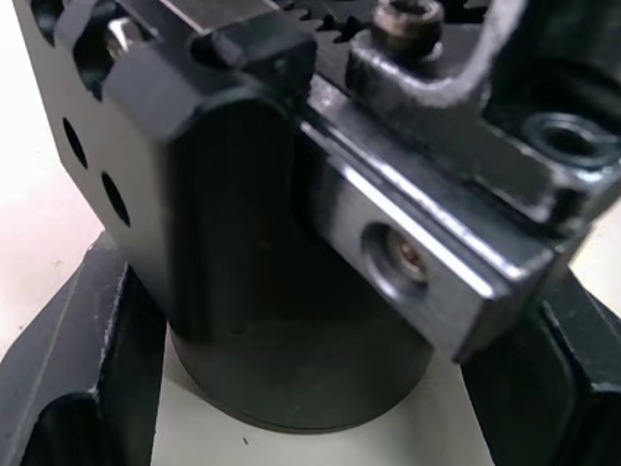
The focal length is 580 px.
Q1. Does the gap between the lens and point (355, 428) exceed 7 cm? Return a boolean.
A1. true

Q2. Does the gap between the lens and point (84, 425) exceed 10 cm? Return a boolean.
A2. false

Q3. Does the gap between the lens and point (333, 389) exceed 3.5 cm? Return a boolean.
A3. true

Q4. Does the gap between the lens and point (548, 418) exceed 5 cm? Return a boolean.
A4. true

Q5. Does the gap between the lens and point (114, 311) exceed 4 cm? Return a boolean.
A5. true

